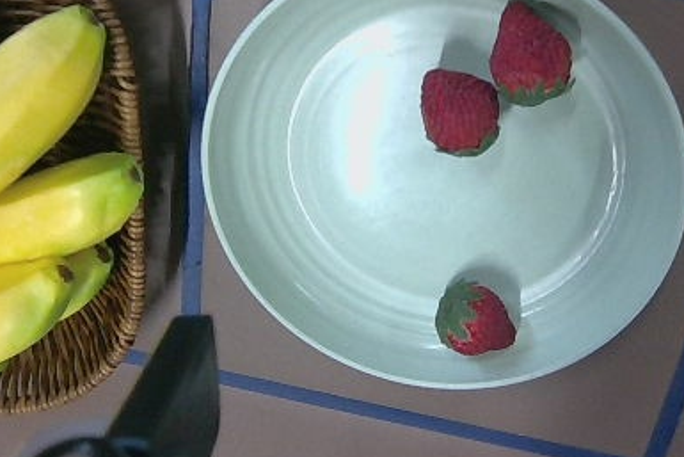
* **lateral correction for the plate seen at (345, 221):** Left.
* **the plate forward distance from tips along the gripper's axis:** 0.200 m.
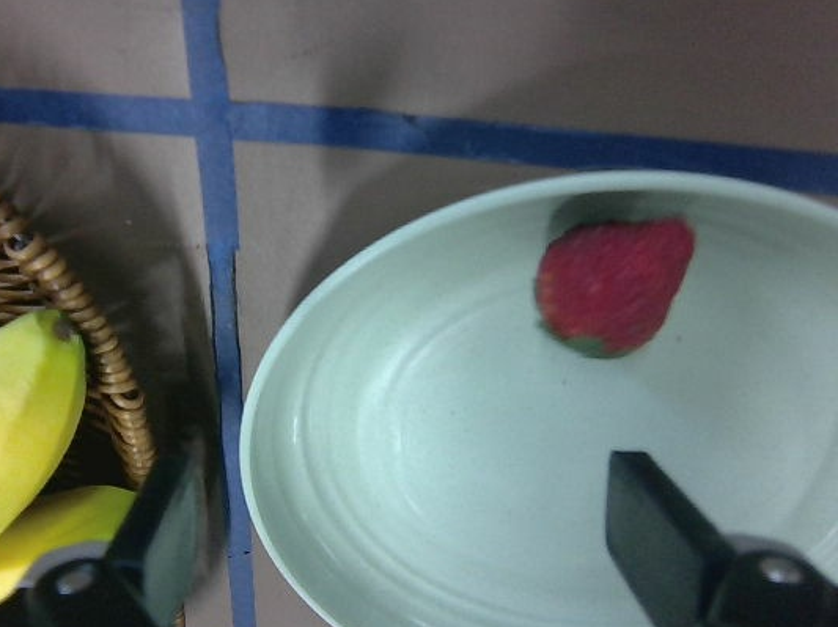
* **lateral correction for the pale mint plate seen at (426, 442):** Right.
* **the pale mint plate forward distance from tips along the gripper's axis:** 0.056 m.
